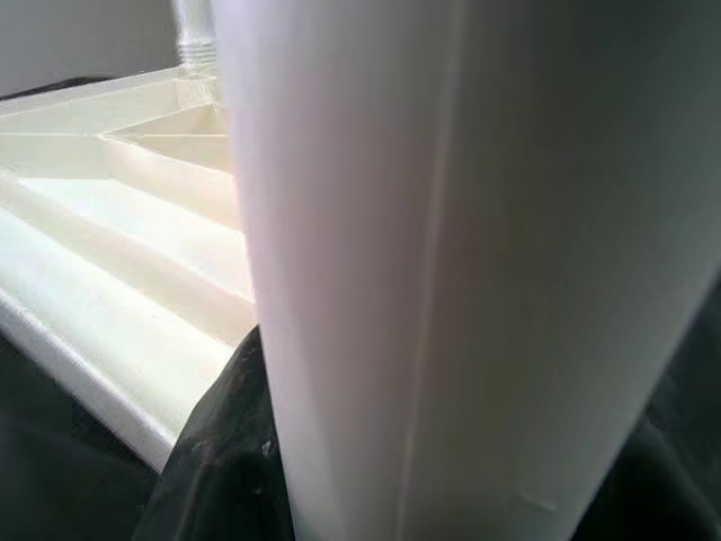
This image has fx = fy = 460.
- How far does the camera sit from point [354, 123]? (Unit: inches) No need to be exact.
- 2 inches
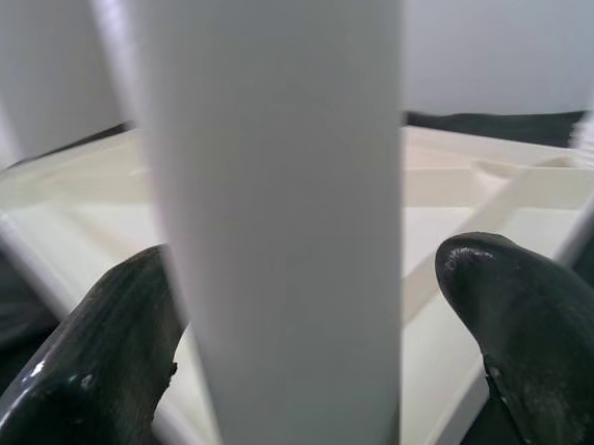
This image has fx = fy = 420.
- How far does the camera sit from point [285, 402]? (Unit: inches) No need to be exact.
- 3 inches
